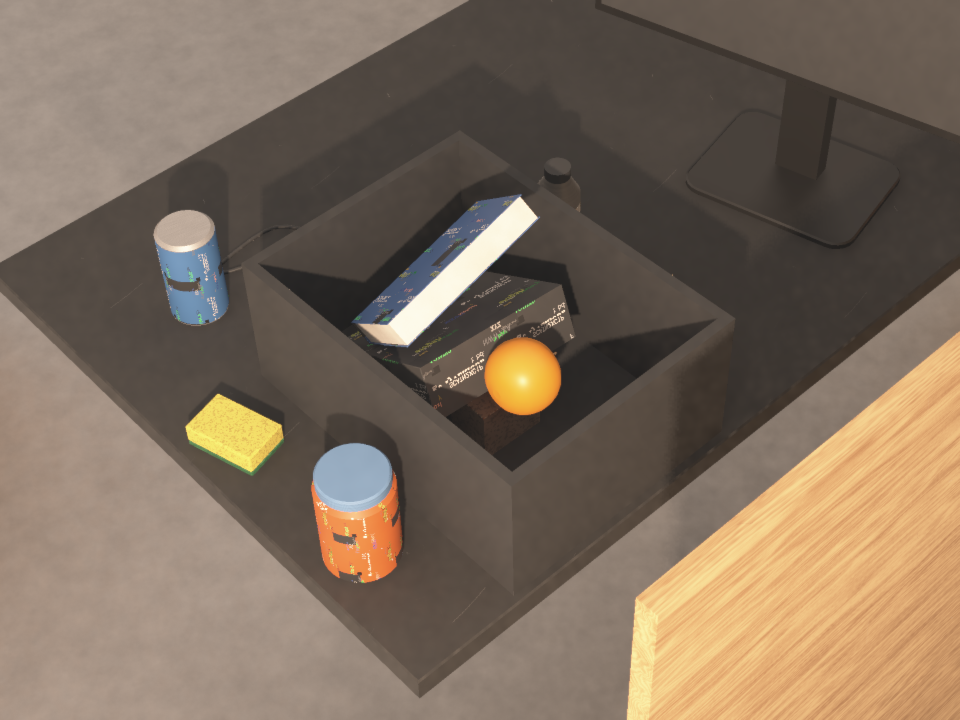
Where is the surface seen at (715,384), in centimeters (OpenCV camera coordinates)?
(23.7, 2.5, 166.7)

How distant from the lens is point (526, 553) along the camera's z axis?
1.577 meters

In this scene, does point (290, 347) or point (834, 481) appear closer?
point (834, 481)

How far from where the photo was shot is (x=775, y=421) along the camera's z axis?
2.885m

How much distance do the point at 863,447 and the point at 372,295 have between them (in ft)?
2.610

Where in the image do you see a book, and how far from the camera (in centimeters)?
(444, 271), 158.7 centimeters

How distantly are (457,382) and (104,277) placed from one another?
0.519 meters

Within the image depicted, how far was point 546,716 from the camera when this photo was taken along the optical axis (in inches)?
98.57

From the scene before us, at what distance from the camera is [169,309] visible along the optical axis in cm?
188.5

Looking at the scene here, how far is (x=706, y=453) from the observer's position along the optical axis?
1.722 m

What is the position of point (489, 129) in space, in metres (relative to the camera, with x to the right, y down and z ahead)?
(0.012, -0.290, 2.085)

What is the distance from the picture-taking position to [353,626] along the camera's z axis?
1.603 metres

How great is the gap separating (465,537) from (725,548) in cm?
54.2

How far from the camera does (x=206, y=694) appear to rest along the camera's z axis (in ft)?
8.352

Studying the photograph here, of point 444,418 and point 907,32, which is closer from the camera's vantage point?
point 444,418

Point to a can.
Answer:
[192,267]

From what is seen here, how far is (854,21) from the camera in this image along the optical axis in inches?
70.75

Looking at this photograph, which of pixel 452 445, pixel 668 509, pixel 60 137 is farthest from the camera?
pixel 60 137

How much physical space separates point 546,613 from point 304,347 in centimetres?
107.5
